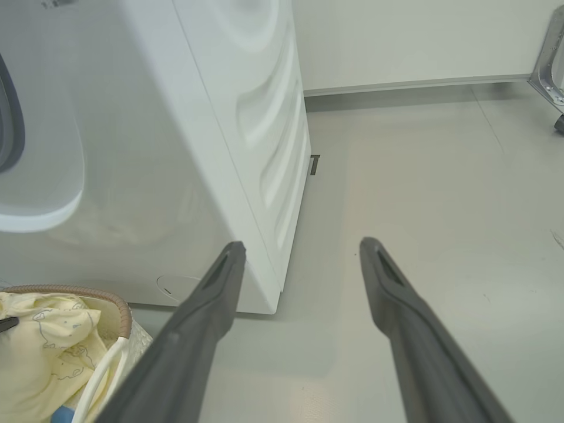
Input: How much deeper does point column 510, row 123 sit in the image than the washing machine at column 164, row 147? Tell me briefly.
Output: by 443 mm
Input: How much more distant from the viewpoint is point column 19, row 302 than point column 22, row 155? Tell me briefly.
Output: Close to 97 mm.
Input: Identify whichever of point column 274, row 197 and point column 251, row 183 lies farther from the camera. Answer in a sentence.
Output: My answer is point column 274, row 197.
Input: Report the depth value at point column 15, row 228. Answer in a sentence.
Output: The depth is 382 mm.
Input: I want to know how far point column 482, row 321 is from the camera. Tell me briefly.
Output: 389 mm, roughly.
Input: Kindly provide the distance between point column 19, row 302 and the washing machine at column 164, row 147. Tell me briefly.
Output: Roughly 355 mm in a straight line.
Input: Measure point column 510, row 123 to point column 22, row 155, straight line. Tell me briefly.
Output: About 923 mm.
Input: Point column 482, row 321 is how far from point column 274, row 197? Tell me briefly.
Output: Approximately 344 mm.
